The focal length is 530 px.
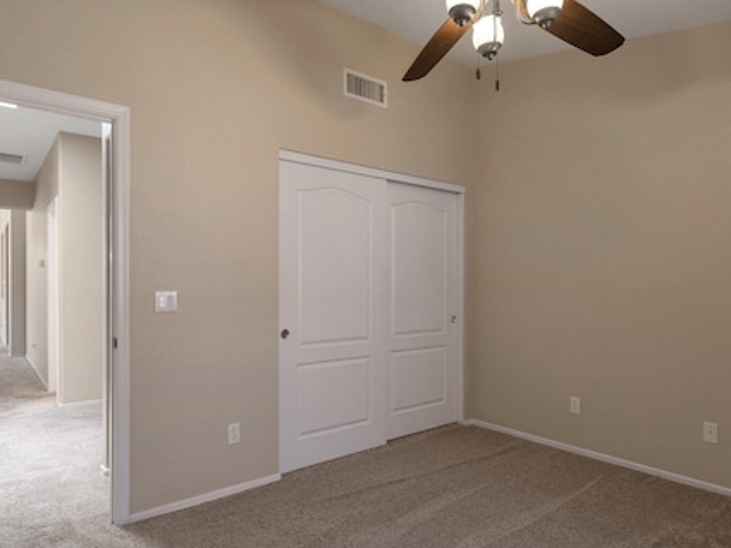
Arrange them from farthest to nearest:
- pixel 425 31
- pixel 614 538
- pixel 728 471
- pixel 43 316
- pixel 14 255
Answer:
pixel 14 255
pixel 43 316
pixel 425 31
pixel 728 471
pixel 614 538

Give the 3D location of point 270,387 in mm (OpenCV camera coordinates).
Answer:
(-576, 698, 3202)

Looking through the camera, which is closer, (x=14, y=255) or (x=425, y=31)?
(x=425, y=31)

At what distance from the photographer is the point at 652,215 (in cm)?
346

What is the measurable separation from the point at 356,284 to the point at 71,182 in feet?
10.8

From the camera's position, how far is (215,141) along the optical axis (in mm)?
2964

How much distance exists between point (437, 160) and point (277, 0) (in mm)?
1652

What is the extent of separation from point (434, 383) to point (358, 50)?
2597 mm

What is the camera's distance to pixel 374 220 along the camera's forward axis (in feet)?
12.6

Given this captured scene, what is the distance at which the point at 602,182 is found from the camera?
12.1 ft

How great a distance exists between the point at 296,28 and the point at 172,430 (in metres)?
2.47

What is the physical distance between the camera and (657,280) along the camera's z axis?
11.3 ft

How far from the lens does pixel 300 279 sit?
3426 mm

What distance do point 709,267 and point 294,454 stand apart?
2.85 m

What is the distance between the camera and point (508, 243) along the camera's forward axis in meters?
4.24

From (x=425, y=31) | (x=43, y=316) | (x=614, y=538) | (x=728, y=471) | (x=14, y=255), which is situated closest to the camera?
(x=614, y=538)

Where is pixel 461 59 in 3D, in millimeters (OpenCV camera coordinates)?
(767, -1699, 4231)

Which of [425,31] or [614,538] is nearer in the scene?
[614,538]

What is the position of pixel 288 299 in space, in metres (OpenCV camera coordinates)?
(-0.49, 0.17, 3.35)

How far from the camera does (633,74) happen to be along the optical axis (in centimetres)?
356

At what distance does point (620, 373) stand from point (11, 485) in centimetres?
398

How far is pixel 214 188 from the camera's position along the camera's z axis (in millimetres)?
2957
